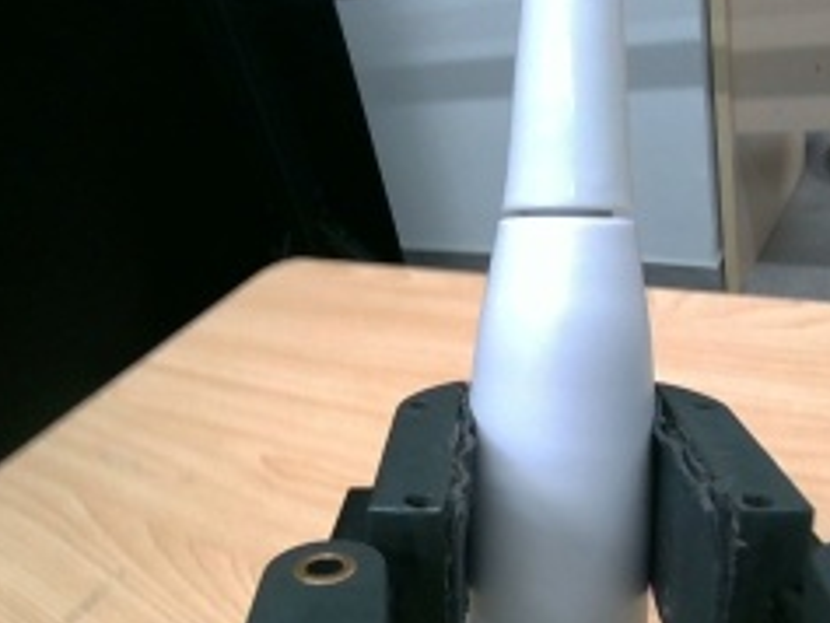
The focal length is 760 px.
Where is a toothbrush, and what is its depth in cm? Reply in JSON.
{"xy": [562, 358], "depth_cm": 8.7}
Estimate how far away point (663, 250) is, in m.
1.480
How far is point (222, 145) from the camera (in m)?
1.233
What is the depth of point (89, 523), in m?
0.361
